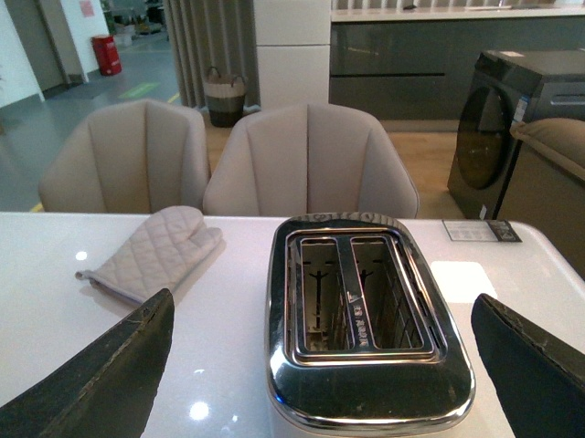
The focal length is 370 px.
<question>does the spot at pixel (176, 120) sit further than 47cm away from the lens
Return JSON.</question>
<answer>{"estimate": true}</answer>
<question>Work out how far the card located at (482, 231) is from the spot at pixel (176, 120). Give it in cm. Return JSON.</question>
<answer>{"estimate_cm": 74.5}</answer>
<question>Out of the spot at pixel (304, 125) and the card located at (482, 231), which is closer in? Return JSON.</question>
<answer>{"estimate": "card located at (482, 231)"}</answer>
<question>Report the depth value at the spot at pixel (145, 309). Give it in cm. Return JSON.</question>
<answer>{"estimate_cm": 8.7}</answer>
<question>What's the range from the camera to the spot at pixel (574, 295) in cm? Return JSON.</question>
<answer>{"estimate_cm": 57.6}</answer>
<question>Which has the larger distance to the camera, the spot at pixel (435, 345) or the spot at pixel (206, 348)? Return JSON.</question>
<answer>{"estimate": "spot at pixel (206, 348)"}</answer>
